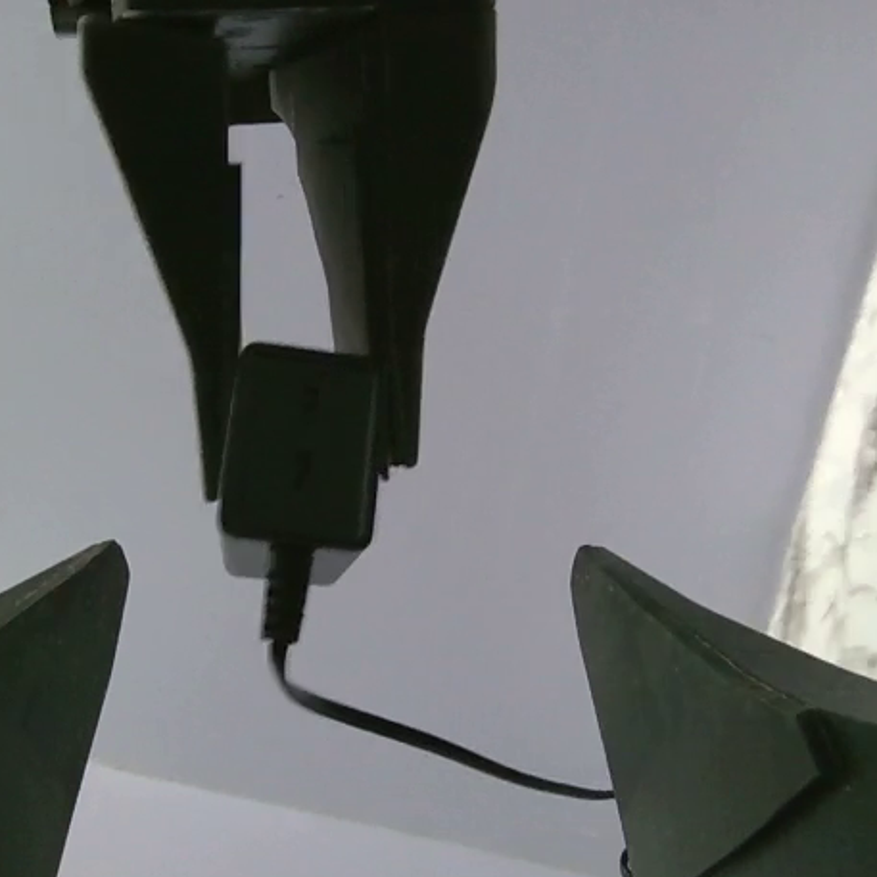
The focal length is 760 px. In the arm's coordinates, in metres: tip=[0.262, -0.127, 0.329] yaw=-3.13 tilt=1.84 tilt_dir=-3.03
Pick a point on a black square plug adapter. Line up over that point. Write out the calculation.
Black square plug adapter: at (296, 484)
Spot straight below the gripper: right of the picture
Offset right in the picture ~ -0.002 m
Offset up in the picture ~ -0.029 m
Picture right, in the arm's axes = (cos(yaw), sin(yaw)) = (cos(-3.13), sin(-3.13)) = (-1.000, -0.012)
Picture up, in the arm's axes = (-sin(yaw), cos(yaw)) = (0.012, -1.000)
Move = offset right * picture right + offset up * picture up = -0.002 * (-1.000, -0.012) + (-0.029) * (0.012, -1.000) = (0.002, 0.029) m
Goal = tip + move = (0.262, -0.127) + (0.002, 0.029) = (0.264, -0.098) m
Distance to move = sqrt(0.002**2 + 0.029**2) = 0.029 m
Lined up before the move (within 0.02 m)? 0.029 >= 0.02, so no
